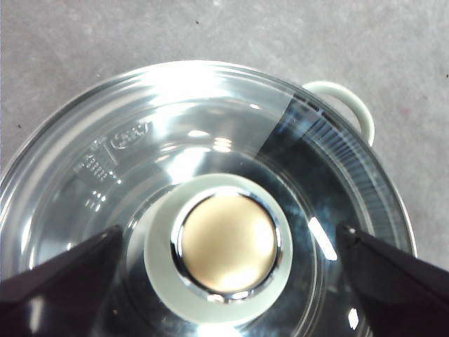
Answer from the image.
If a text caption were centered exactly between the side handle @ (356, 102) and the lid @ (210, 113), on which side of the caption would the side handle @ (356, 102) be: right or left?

right

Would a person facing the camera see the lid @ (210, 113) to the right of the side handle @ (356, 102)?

yes

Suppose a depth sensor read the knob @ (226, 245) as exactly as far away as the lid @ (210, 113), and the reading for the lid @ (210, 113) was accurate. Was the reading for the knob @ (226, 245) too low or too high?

too high

